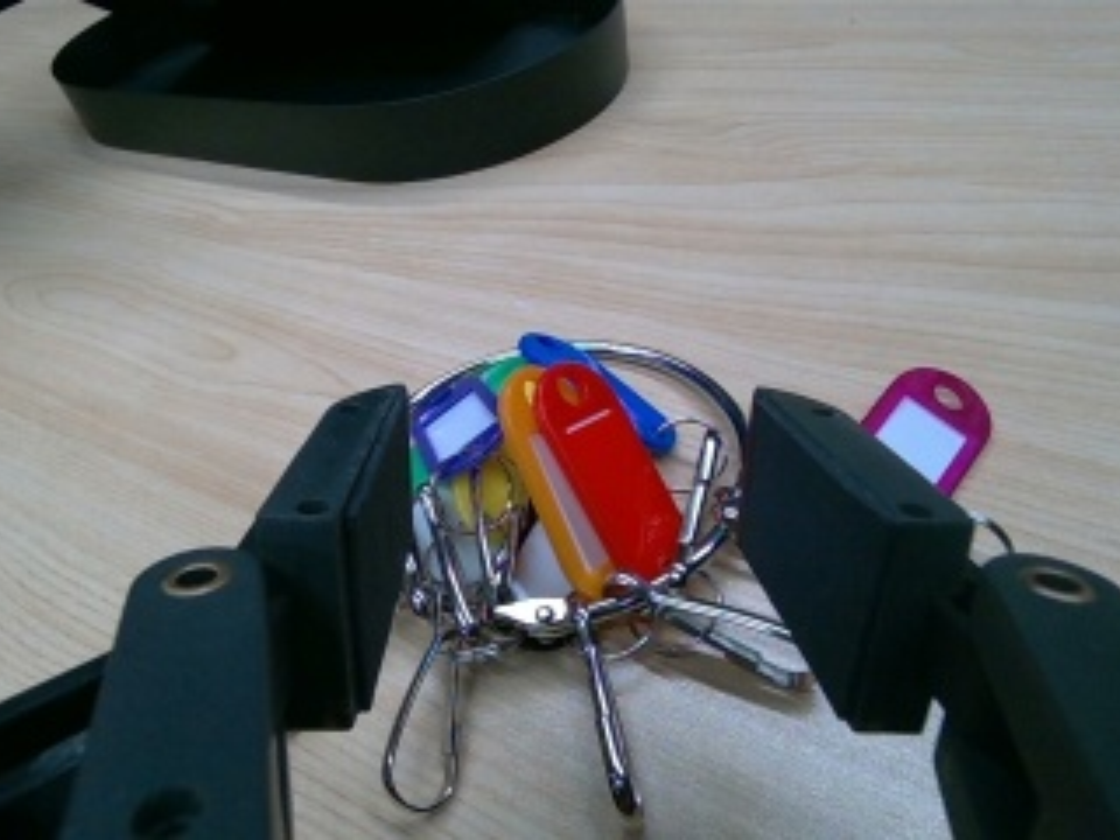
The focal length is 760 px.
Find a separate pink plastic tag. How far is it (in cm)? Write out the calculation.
Pixel: (929, 418)
Edge pixels: (894, 386), (974, 454)
Size in pixels = sqrt((974 - 894)^2 + (454 - 386)^2) = 105 px
Physical size ≈ 2.0 cm
Depth = focal length * physical size / size in pixels = 760 * 2.0 / 105 = 14.5 cm
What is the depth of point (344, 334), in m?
0.222
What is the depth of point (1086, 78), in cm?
24.8
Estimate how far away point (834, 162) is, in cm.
23.9
